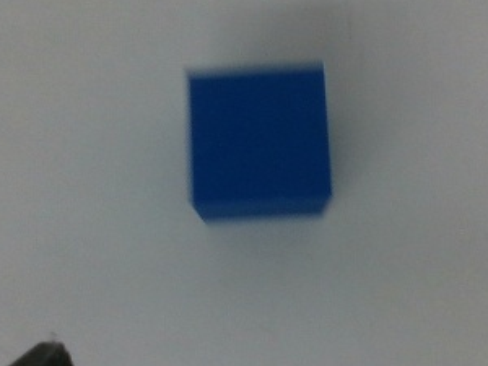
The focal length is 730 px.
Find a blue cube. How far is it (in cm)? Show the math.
Location: (259, 143)
Edges: (191, 146), (329, 138)
Size in the image = sqrt((329 - 191)^2 + (146 - 138)^2) = 138 px
Real size ≈ 4.6 cm
Depth = focal length * real size / size in the image = 730 * 4.6 / 138 = 24.3 cm
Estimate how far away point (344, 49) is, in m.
0.307
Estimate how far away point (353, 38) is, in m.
0.308
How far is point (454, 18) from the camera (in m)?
0.308
